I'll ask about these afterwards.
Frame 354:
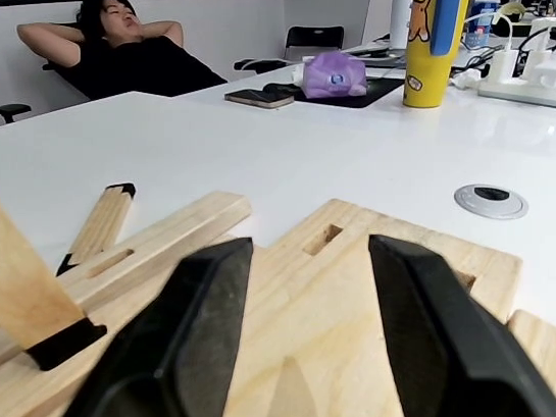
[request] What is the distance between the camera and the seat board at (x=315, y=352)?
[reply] 5.1 inches
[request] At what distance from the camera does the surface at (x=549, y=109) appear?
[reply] 19.2 inches
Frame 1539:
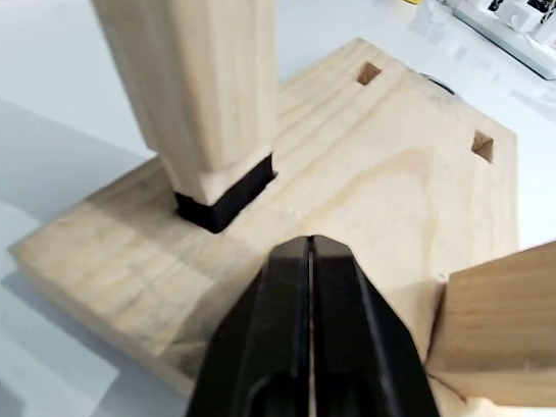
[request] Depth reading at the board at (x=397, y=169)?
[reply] 5.6 inches
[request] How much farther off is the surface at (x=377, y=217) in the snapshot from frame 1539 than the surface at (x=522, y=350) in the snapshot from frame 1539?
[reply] 1.9 inches
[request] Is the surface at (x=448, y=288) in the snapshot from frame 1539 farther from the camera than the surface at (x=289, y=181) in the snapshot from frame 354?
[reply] no
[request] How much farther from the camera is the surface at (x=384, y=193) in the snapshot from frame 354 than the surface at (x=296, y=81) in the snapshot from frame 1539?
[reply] 5.0 inches
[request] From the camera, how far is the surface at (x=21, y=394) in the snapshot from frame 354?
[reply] 5.2 inches
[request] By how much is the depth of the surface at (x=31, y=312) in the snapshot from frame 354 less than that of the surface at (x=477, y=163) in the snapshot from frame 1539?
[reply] 1.3 inches
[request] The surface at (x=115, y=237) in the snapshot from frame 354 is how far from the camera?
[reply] 10.0 inches
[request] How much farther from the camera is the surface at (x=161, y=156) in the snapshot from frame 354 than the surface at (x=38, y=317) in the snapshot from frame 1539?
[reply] 12.4 inches
